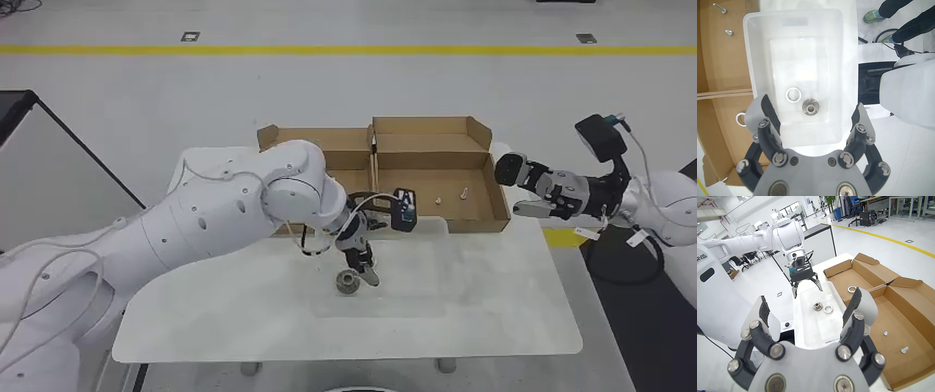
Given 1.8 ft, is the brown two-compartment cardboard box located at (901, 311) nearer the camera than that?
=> Yes.
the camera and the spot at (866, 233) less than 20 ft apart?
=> Yes.
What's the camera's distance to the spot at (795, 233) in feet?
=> About 1.0 ft.
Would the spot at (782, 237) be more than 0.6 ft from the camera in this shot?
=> Yes.
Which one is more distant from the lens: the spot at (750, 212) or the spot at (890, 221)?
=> The spot at (750, 212).
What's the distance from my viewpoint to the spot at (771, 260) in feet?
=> About 13.4 ft.
